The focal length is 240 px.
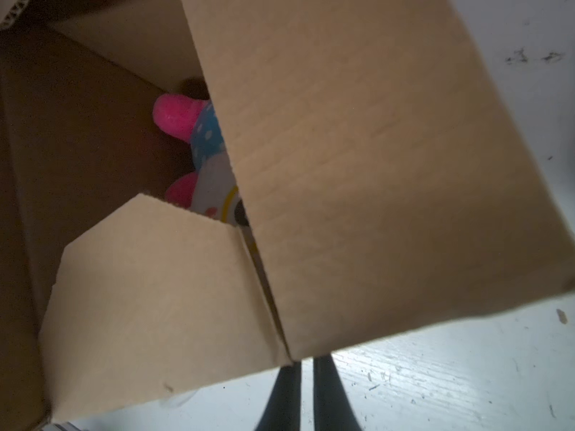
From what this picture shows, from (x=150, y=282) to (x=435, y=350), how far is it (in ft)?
0.689

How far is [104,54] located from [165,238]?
19.7 cm

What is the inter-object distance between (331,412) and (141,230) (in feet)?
0.274

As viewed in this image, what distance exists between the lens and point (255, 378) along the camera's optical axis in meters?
0.269

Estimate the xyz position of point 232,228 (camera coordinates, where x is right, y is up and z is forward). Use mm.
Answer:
(-16, -4, 75)

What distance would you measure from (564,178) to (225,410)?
377 mm

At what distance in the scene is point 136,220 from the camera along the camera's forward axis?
95mm

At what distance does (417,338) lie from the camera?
19.5 cm

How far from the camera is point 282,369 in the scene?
0.076 meters

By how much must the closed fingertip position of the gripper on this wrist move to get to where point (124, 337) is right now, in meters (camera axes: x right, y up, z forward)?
(-0.071, 0.004, 0.007)

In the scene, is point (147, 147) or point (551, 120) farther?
point (147, 147)

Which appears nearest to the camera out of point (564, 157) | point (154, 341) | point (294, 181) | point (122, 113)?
point (294, 181)

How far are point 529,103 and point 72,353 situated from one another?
30.7 cm

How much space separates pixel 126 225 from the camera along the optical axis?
9.8 cm

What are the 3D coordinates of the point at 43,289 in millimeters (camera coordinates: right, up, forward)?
(-130, -37, 142)

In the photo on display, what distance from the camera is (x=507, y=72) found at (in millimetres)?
165

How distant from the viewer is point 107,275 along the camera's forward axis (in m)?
0.105

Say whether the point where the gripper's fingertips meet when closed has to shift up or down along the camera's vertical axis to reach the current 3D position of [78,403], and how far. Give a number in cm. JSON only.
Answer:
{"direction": "down", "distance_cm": 3.2}

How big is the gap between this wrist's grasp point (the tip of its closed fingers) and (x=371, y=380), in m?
0.162

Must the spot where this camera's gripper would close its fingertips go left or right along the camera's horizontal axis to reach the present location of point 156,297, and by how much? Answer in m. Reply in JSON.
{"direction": "left", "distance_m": 0.054}

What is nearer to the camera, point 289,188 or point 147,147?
point 289,188

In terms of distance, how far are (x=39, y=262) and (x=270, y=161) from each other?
0.510ft

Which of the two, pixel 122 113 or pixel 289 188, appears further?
pixel 122 113

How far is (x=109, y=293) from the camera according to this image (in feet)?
0.345

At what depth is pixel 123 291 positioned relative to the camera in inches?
3.99

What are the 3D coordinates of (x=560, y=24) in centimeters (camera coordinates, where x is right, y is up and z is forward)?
(19.2, 12.6, 15.1)

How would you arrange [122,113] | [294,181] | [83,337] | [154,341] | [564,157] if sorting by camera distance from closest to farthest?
[294,181] → [154,341] → [83,337] → [564,157] → [122,113]
